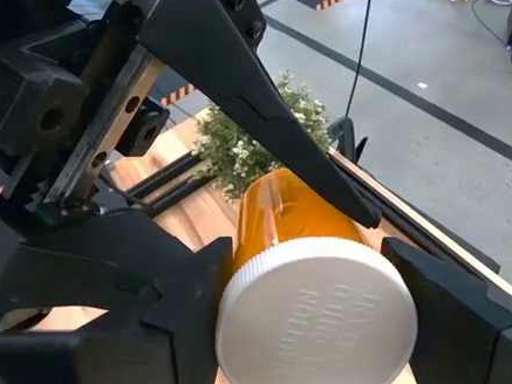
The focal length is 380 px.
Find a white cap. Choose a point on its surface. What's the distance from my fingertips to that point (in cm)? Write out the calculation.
Where the fingertips would meet: pixel (312, 250), depth ≈ 10.9 cm
White cap: pixel (316, 326), depth ≈ 8.4 cm
Forward = object depth − fingertip depth = 8.4 − 10.9 = -2.5 cm
Right of the fingertips ≈ -0.1 cm
Down from the fingertips ≈ 1.3 cm
Distance = √(forward² + right² + down²) = √((-2.5)² + (-0.1)² + 1.3²) = 2.8 cm
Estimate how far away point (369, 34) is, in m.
2.402
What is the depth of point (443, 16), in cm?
235.7
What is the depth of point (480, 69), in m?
1.988
